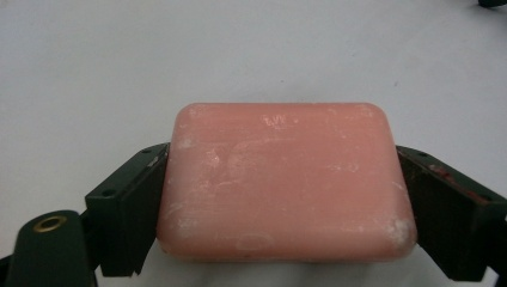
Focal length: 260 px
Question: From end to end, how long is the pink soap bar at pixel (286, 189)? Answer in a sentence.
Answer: It's 2.7 in long.

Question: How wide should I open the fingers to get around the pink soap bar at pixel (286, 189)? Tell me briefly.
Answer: Best guess: 1.9 in.

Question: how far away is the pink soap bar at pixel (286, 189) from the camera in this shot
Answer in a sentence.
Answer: It's 2.9 in away.

